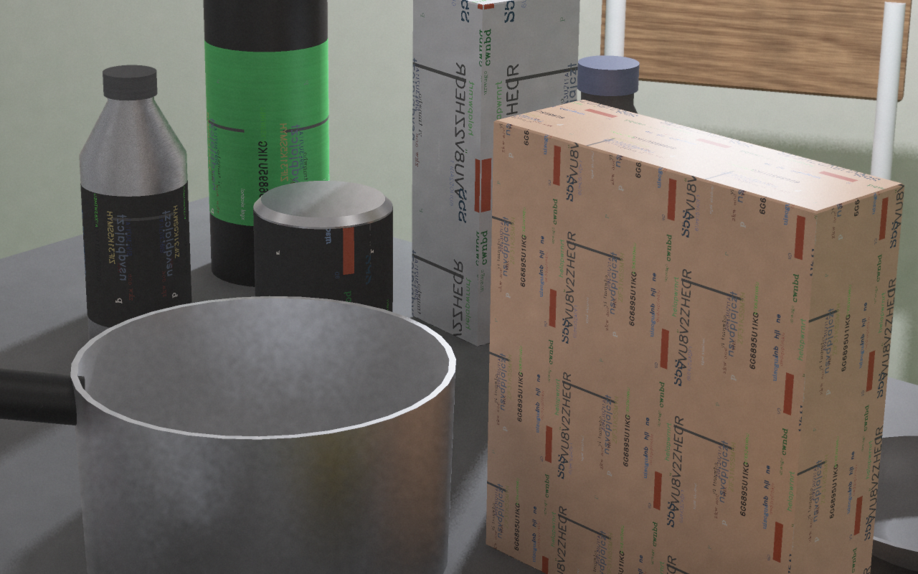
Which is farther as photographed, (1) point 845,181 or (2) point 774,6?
(2) point 774,6

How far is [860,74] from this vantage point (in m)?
2.788

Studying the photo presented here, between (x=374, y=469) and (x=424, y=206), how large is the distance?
37.1 cm

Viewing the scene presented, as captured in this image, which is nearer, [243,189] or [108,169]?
[108,169]

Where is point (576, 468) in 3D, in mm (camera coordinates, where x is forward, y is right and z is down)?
(898, 51, 79)

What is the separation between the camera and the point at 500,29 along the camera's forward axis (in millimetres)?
1138

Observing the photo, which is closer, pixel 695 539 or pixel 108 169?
pixel 695 539

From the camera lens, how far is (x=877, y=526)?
3.184 feet

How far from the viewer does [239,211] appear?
1.272 m

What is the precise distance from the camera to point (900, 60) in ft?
9.067

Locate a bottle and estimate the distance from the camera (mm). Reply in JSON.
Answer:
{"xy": [133, 205], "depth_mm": 1147}

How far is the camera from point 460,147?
3.831ft

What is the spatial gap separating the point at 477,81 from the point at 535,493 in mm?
304

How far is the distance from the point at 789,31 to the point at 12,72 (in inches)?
62.85

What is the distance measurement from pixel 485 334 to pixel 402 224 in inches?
96.34

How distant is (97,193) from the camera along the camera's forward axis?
45.24 inches

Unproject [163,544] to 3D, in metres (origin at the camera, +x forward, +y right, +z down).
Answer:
(0.860, -0.124, 0.108)

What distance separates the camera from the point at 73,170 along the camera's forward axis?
3.796 metres
